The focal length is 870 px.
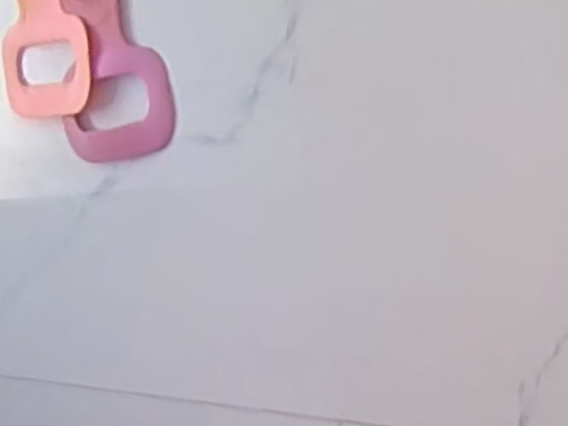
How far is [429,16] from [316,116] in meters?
0.08

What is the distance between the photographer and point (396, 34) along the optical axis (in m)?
0.46

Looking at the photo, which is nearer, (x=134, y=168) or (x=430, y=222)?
(x=430, y=222)

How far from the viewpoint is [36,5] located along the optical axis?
22.00 inches

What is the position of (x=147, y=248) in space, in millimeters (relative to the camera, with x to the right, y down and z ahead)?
(-92, 24, 583)

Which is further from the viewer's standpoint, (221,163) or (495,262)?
(221,163)

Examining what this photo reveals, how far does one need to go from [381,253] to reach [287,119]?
93 millimetres

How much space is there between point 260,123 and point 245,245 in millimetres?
83

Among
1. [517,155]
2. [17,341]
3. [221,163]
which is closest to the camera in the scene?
[517,155]

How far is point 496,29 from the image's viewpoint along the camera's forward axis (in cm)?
44.2

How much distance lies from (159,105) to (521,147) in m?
0.21

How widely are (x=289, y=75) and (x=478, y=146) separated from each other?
111 millimetres

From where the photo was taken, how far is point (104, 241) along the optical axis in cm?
58.9

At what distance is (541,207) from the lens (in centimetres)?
45.0

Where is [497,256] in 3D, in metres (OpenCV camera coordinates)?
(0.110, 0.022, 0.467)

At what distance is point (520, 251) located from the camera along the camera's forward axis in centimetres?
45.9

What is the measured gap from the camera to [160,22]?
513 mm

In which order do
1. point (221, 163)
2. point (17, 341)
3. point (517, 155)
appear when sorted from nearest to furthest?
point (517, 155) → point (221, 163) → point (17, 341)

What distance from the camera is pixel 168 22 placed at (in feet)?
1.67

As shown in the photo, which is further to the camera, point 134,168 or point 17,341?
point 17,341

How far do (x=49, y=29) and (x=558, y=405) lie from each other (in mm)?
385

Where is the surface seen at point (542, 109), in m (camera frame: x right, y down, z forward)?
(0.125, -0.051, 0.440)

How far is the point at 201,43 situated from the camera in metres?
0.50
